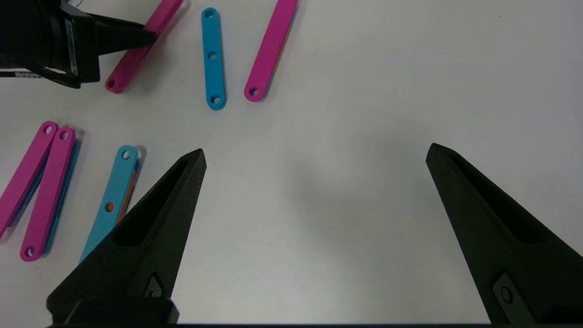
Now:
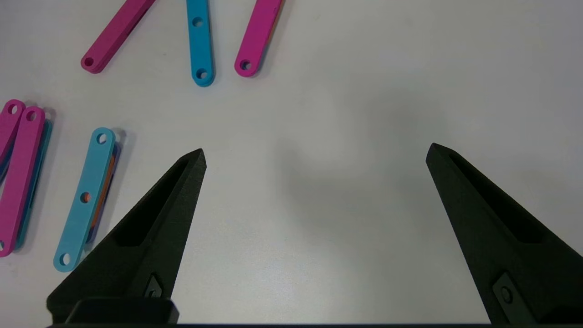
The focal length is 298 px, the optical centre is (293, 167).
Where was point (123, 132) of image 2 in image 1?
[144, 149]
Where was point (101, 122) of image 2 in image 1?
[124, 140]
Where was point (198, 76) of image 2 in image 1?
[212, 101]
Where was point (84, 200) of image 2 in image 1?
[108, 210]
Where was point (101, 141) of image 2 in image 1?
[125, 157]
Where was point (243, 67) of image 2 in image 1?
[251, 93]
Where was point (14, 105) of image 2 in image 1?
[49, 126]
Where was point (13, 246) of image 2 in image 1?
[42, 252]
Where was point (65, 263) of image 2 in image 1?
hidden
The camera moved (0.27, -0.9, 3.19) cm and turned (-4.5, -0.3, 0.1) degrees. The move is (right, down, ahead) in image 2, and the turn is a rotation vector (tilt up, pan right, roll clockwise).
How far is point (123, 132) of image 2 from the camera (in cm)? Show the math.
Match in image 1: (144, 149)
Lens distortion: small
Corrected for the turn = (144, 149) rotated by (4.5, 0.3, -0.1) degrees = (145, 126)
Parallax in x = 145 − 123 = 22 px
Pixels from centre = 145 − 293 = -148 px
Depth = (focal length × move right − pixels from centre × move ahead) / parallax = (298 × 0.27 − (-148) × 3.19) / 22 = (80.46 − (-472.12)) / 22 = 552.58 / 22 = 25.1 cm
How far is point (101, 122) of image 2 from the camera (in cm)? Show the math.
Match in image 1: (124, 140)
Lens distortion: small
Corrected for the turn = (124, 140) rotated by (4.5, 0.3, -0.1) degrees = (124, 117)
Parallax in x = 124 − 101 = 23 px
Pixels from centre = 124 − 293 = -169 px
Depth = (focal length × move right − pixels from centre × move ahead) / parallax = (298 × 0.27 − (-169) × 3.19) / 23 = (80.46 − (-539.11)) / 23 = 619.57 / 23 = 26.9 cm
